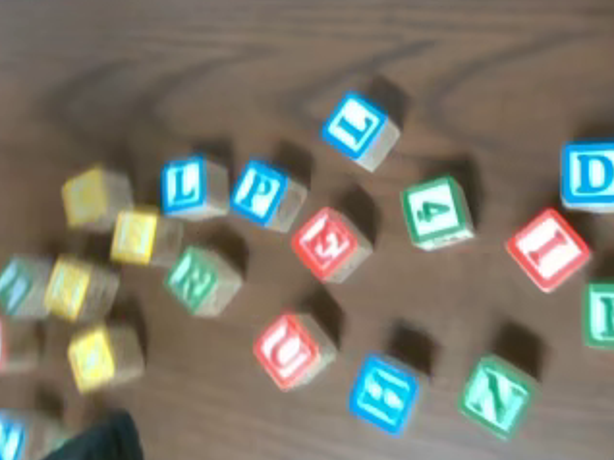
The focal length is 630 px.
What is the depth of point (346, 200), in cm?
38.0
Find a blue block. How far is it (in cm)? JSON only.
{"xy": [387, 385], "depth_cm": 32.7}
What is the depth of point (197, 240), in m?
0.410
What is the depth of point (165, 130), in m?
0.432
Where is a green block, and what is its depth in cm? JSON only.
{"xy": [499, 391], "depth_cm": 30.8}
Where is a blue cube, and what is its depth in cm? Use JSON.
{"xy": [593, 159], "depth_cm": 30.8}
